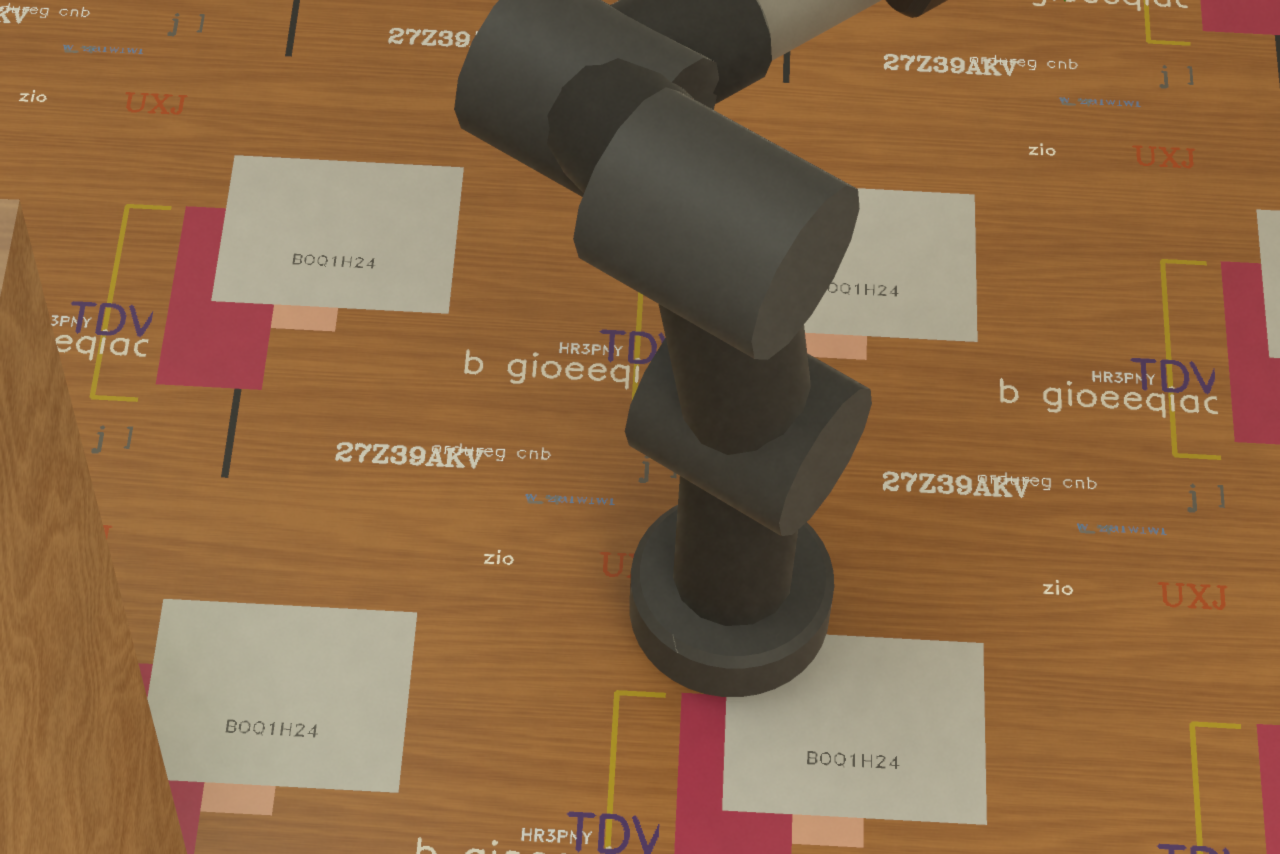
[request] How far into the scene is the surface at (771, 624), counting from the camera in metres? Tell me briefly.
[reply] Depth: 1.27 m.
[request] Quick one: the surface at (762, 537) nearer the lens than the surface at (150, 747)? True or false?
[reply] false
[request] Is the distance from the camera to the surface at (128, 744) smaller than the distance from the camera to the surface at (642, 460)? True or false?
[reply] true
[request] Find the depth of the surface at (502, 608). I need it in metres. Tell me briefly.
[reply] 1.31 m or so.
